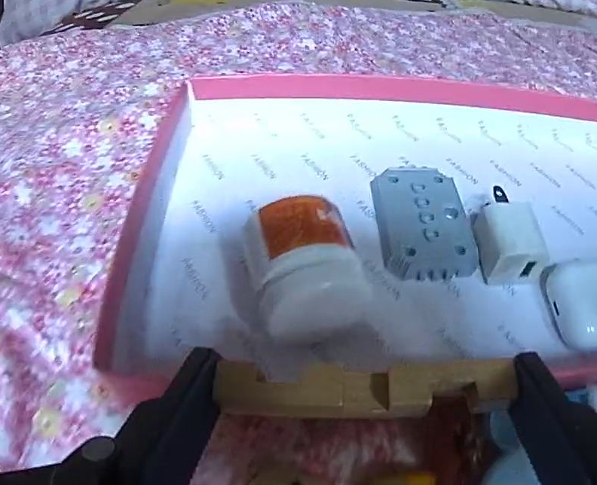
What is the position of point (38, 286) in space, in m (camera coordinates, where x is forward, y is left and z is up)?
(0.190, 0.122, -0.020)

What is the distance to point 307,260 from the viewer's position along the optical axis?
0.153 m

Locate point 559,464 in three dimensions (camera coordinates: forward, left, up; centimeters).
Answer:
(7.2, -4.9, -4.4)

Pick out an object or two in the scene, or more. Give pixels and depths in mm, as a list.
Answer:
- orange-labelled white bottle [307, 266]: 153 mm
- notched light wooden block [359, 392]: 107 mm

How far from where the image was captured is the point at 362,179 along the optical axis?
23.3 cm

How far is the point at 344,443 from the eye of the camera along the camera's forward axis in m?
0.153

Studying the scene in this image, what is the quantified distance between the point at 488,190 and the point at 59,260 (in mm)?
221

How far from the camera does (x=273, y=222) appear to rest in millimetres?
164

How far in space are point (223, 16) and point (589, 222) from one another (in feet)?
1.168

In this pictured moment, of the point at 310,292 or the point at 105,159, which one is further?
the point at 105,159

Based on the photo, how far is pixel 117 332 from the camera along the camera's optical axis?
6.42 inches

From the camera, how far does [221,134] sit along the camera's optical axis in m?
0.258

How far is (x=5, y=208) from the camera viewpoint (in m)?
0.212

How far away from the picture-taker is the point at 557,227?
0.697 feet

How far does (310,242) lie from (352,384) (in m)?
0.060

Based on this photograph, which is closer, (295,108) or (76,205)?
(76,205)

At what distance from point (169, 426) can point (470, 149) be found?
8.92 inches

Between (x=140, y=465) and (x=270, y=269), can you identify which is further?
(x=270, y=269)
